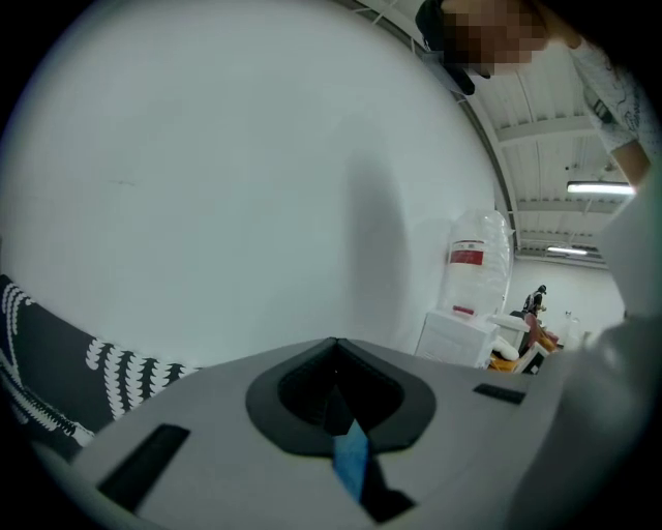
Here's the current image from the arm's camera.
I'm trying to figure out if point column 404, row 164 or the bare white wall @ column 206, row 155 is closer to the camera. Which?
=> The bare white wall @ column 206, row 155
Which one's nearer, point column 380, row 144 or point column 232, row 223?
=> Point column 232, row 223
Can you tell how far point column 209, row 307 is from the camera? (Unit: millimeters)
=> ~285 millimetres
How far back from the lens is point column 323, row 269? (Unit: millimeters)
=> ~402 millimetres
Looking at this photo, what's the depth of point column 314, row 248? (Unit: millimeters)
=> ~387 millimetres
